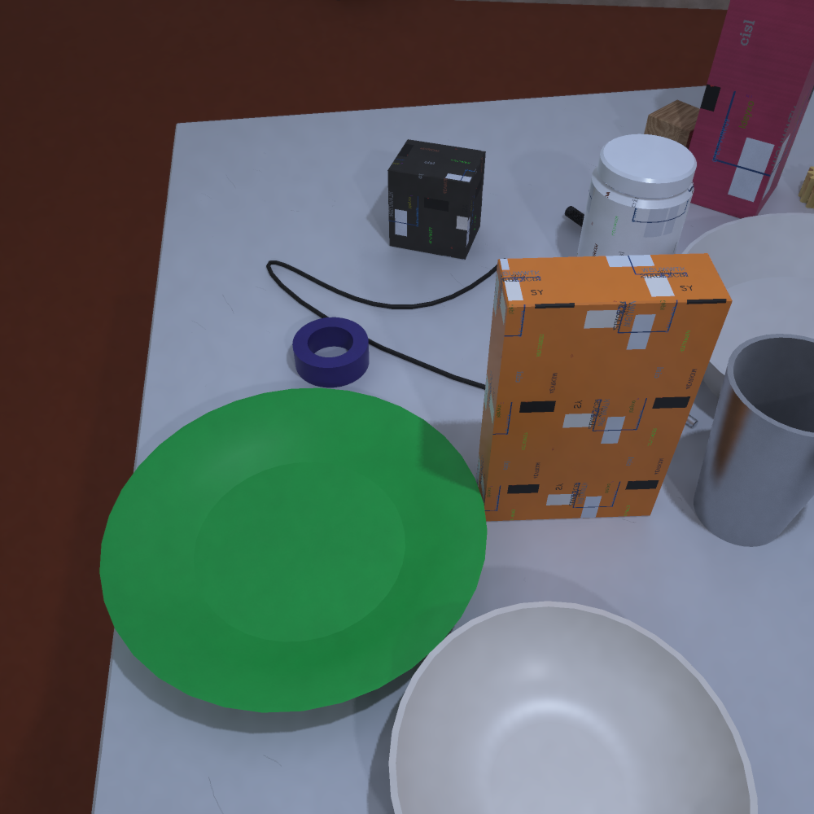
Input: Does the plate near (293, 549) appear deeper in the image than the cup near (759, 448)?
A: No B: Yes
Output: B
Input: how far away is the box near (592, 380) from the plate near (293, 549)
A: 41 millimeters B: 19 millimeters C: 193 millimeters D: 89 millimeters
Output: C
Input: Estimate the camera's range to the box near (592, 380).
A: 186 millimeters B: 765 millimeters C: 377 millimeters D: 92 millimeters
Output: C
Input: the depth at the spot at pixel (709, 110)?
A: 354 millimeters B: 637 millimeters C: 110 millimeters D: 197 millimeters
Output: B
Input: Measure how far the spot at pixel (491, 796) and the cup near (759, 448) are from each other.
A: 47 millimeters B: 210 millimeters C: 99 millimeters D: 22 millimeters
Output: B
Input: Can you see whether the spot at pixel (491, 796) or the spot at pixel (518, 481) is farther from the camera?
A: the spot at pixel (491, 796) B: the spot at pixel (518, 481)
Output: B
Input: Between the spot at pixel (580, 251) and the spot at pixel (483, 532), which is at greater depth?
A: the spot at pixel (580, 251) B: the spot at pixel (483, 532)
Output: A
